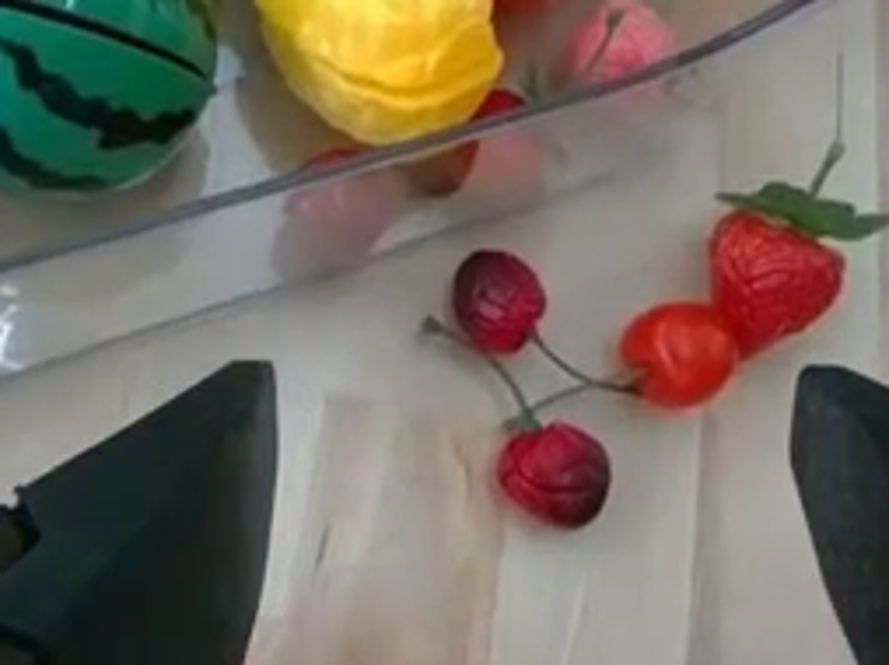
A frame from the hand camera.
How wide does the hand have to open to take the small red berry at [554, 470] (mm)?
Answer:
23 mm
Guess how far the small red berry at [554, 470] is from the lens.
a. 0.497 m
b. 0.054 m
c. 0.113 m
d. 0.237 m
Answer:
d
